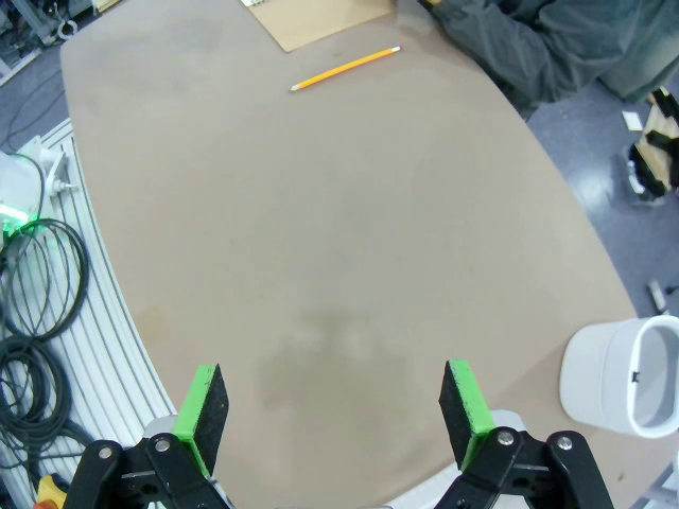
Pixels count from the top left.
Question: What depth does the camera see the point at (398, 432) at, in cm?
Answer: 40.8 cm or so.

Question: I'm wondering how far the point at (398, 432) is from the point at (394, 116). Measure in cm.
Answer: Looks like 39.7 cm.

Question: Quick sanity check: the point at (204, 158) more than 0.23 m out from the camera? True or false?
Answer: true

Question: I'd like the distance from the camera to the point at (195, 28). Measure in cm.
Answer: 51.3 cm, roughly.

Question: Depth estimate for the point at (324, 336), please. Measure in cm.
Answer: I'd estimate 42.8 cm.

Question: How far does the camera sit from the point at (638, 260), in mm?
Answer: Roughly 1399 mm from the viewpoint.

